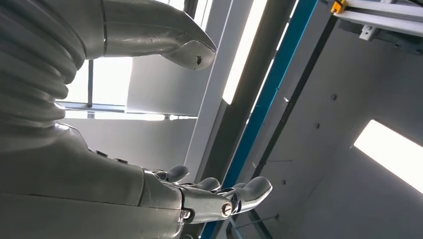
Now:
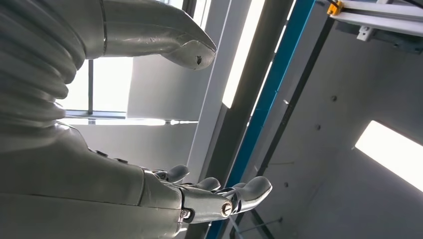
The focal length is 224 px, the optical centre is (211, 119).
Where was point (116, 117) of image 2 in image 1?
[115, 111]
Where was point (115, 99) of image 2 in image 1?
[115, 93]
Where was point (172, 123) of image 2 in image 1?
[171, 118]
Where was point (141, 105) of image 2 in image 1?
[141, 99]
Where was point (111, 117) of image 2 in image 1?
[110, 111]
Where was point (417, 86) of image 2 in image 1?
[417, 87]
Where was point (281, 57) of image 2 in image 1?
[282, 55]
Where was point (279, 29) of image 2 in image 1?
[281, 27]
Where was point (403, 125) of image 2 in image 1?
[402, 126]
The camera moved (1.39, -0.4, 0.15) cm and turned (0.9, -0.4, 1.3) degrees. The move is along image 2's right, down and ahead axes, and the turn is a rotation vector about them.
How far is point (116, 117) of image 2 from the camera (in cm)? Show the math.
Same point in image 1: (115, 111)
Lens distortion: small
Without the rotation = (115, 111) rotated by (-0.9, 0.4, -1.3) degrees = (117, 117)
Shift in x = 117 - 116 = 1 px, too small to triangulate
Estimated depth ~ 259.4 cm
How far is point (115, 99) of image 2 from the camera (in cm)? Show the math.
Same point in image 1: (115, 93)
Lens distortion: small
Without the rotation = (115, 93) rotated by (-0.9, 0.4, -1.3) degrees = (116, 99)
Shift in x = 116 - 115 = 1 px, too small to triangulate
Estimated depth ~ 252.6 cm
